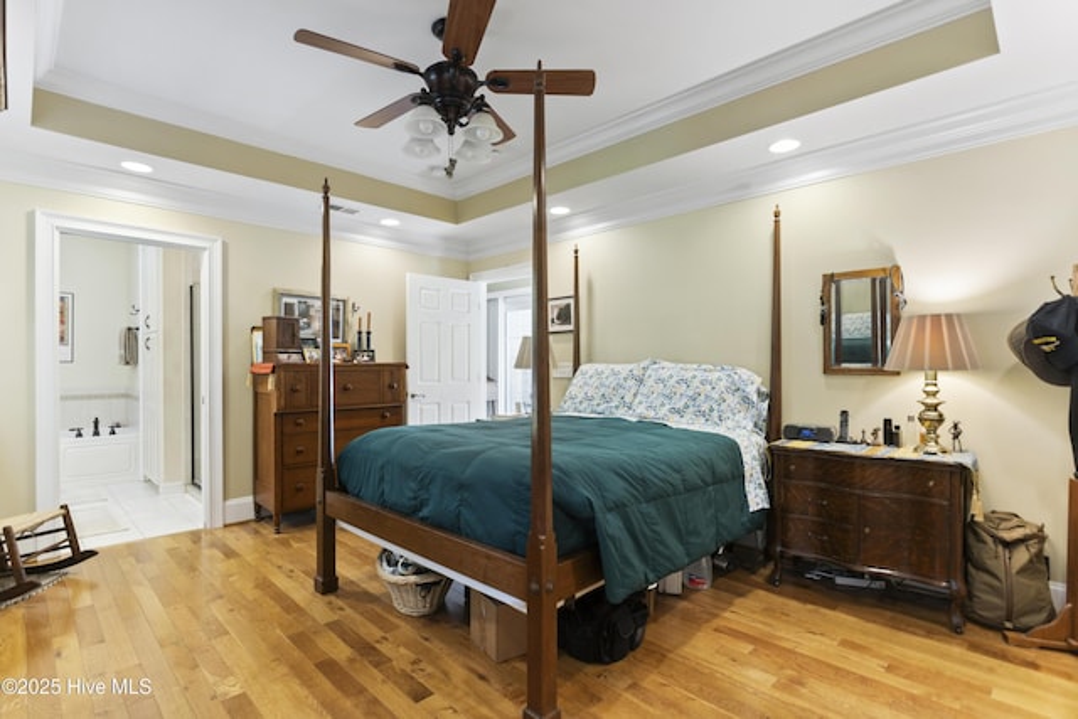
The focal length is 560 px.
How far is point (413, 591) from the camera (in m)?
2.619
